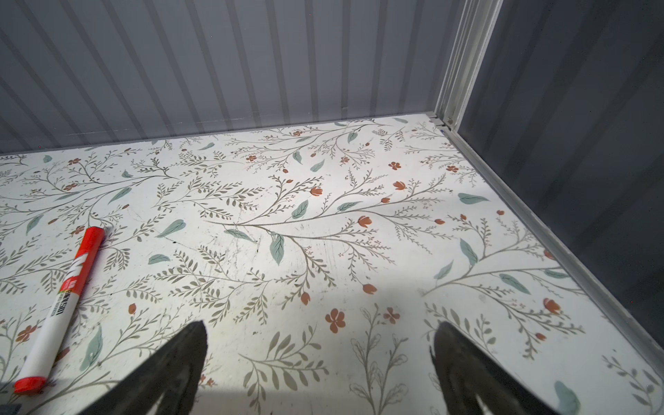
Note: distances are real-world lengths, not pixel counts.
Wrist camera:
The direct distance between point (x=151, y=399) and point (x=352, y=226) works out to 20.8 cm.
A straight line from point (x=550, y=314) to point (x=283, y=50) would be 43.8 cm long.
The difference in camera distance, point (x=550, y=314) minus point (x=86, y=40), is -16.7 cm.
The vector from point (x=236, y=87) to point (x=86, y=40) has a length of 21.7 cm.
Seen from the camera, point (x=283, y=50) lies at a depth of 37.5 cm.
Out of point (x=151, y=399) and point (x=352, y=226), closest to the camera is point (x=151, y=399).
